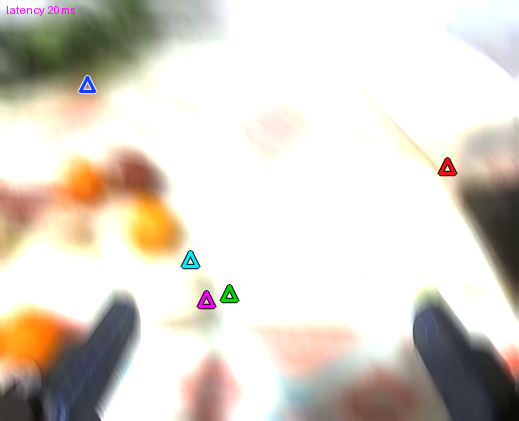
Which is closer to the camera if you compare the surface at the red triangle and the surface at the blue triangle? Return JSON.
{"estimate": "surface at the red triangle"}

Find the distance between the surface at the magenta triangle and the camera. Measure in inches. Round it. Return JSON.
{"estimate_in": 8}

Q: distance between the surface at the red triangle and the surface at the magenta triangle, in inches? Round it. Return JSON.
{"estimate_in": 7}

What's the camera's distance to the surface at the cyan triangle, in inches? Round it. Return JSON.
{"estimate_in": 9}

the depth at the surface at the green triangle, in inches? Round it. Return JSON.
{"estimate_in": 8}

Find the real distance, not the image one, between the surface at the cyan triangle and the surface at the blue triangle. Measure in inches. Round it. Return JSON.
{"estimate_in": 9}

